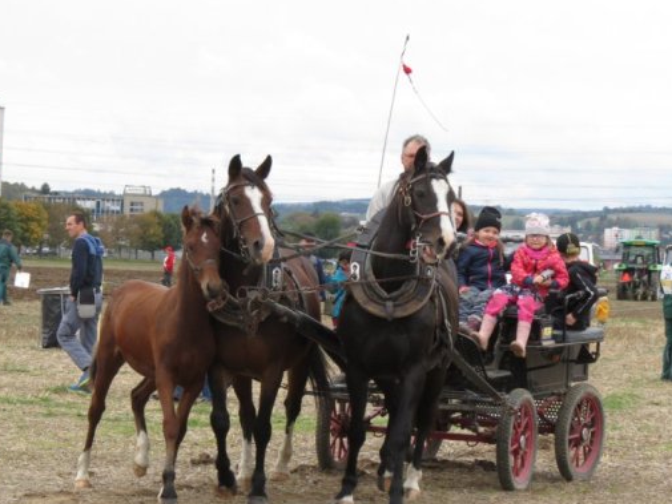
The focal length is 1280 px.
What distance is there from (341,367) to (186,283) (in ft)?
4.94

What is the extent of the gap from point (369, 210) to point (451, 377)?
4.98 feet

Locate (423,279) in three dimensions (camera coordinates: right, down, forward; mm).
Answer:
(595, 190, 8724)

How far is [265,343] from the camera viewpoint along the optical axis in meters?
8.91

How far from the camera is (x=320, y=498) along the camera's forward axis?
9611 millimetres

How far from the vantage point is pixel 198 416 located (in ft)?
45.3

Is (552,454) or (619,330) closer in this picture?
(552,454)

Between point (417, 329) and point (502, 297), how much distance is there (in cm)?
163

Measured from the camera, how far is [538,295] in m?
10.4

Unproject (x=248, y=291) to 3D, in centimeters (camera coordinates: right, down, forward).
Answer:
(-60, 27, 873)

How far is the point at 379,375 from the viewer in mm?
8918

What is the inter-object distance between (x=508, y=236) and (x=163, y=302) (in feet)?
79.2

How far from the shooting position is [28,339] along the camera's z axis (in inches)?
866

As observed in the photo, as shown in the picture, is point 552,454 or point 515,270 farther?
point 552,454

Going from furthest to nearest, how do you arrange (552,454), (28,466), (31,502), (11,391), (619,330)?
(619,330) > (11,391) > (552,454) > (28,466) > (31,502)

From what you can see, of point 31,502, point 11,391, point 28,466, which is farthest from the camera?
point 11,391

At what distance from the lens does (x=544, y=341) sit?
34.0 ft

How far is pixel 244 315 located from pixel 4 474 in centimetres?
258

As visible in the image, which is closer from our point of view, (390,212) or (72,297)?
(390,212)

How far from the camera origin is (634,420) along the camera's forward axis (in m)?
15.1

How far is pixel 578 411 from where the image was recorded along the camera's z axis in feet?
36.4

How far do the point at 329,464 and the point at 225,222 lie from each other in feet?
9.38

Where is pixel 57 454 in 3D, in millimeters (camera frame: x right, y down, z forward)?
(-2391, 1739, 10941)
